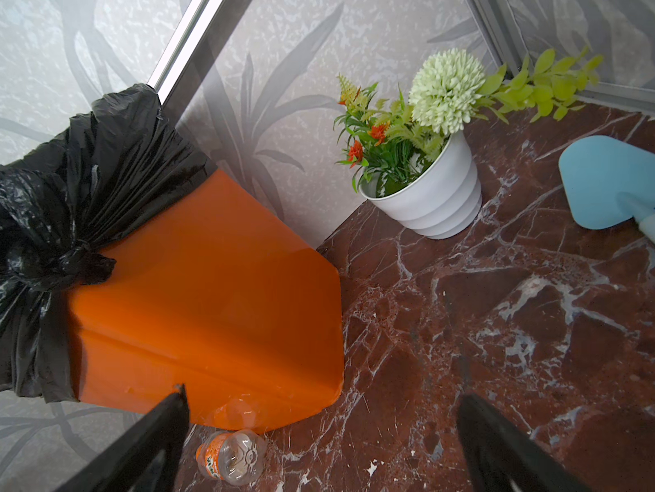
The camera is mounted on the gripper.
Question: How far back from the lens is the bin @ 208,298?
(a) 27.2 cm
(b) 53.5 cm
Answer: a

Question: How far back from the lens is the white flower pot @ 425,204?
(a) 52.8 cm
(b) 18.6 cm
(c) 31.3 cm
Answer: c

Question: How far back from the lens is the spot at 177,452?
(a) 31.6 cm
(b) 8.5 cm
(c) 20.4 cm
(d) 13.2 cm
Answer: b

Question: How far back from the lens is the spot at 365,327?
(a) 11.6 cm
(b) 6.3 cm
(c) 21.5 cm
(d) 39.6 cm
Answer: d

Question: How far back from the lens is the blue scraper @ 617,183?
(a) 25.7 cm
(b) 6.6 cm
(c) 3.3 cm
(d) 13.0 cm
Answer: a

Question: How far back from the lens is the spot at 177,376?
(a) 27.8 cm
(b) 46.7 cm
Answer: a

